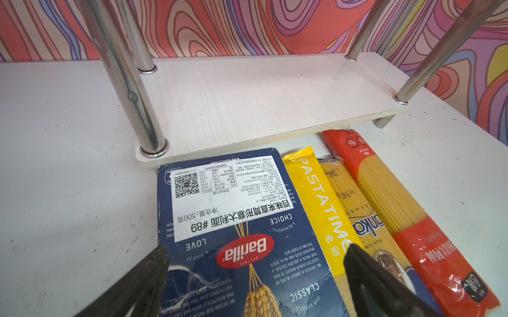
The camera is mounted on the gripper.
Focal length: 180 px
- which way to nudge the arm for the yellow PASTATIME pack at x=336, y=233, left or right
A) right
B) left
- A
- How far must I push the gripper forward so the fingertips line up with the yellow PASTATIME pack at x=336, y=233?
A) 0.05m
B) 0.09m
- B
